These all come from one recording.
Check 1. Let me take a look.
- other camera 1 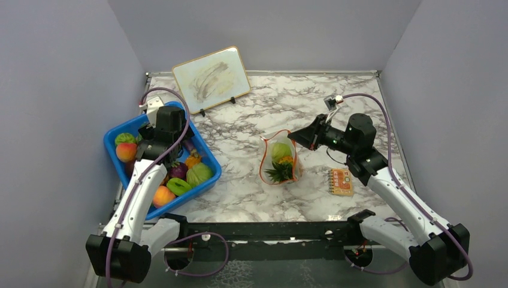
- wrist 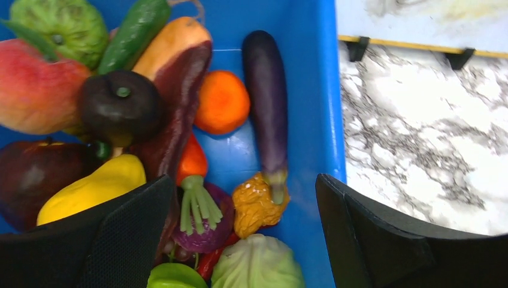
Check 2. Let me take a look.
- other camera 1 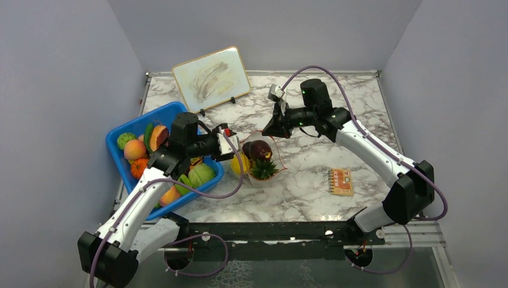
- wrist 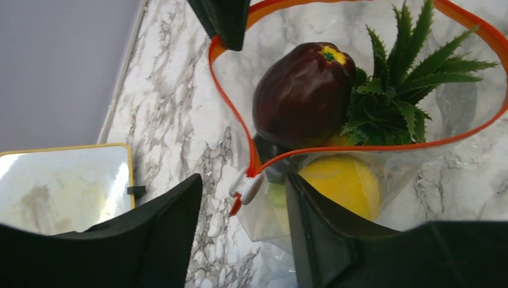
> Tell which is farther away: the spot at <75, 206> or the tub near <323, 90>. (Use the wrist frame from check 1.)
The tub near <323, 90>.
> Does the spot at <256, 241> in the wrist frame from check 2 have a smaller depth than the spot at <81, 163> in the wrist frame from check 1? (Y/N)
N.
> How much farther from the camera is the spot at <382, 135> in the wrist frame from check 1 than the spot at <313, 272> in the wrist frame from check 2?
285 millimeters.
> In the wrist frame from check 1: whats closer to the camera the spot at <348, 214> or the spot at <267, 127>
The spot at <348, 214>.
